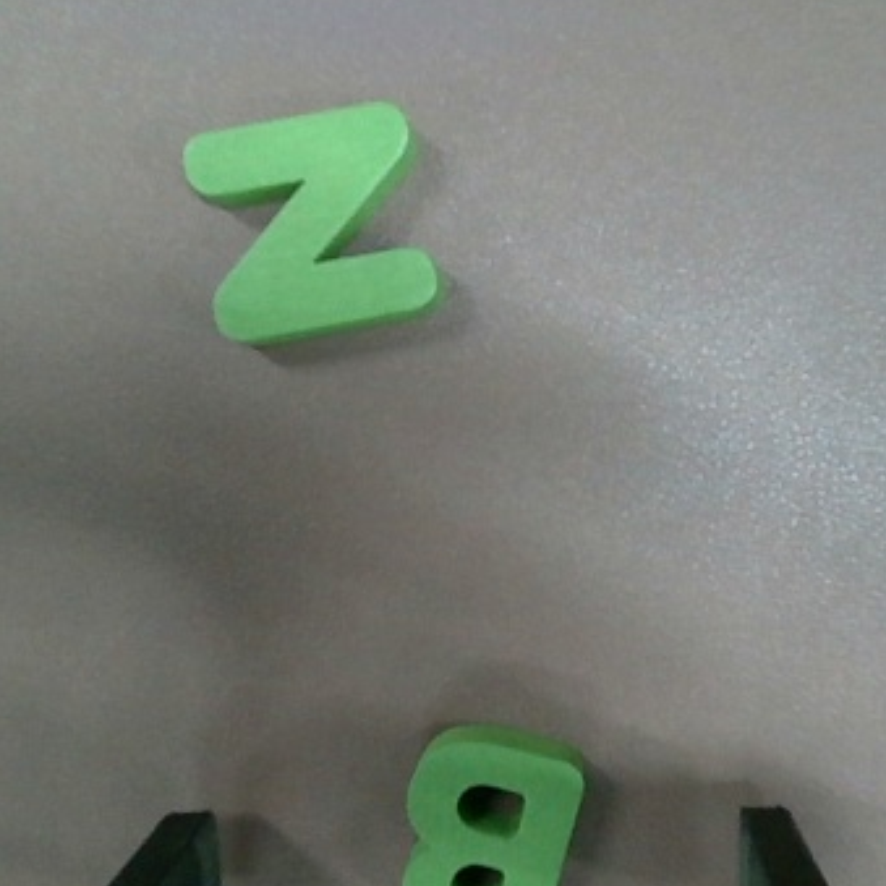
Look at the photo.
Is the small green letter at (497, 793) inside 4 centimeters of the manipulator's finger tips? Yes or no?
yes
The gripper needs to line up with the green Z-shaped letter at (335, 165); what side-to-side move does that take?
left: 0.7 inches
